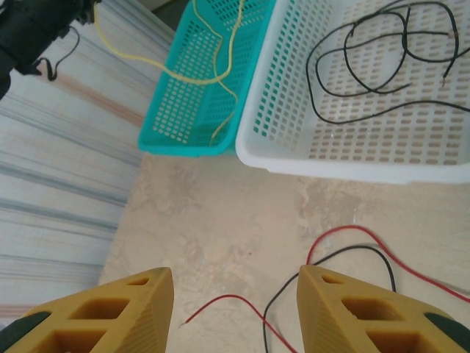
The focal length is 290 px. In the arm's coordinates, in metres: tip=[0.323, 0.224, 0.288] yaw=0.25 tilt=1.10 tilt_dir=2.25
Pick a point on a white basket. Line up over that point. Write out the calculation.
White basket: at (418, 143)
Going straight down, the gripper lands at: (416, 308)
Error right in the picture ≈ 0.047 m
Error up in the picture ≈ 0.164 m
Picture right, in the arm's axes = (cos(yaw), sin(yaw)) = (cos(0.25), sin(0.25)) = (0.969, 0.247)
Picture up, in the arm's axes = (-sin(yaw), cos(yaw)) = (-0.247, 0.969)
Move = error right × picture right + error up × picture up = 0.047 × (0.969, 0.247) + 0.164 × (-0.247, 0.969) = (0.005, 0.171) m
Goal = tip + move = (0.323, 0.224) + (0.005, 0.171) = (0.328, 0.395) m
Distance to move = √(0.005² + 0.171²) = 0.171 m
Lined up before the move (within 0.02 m)? 0.171 ≥ 0.02, so no
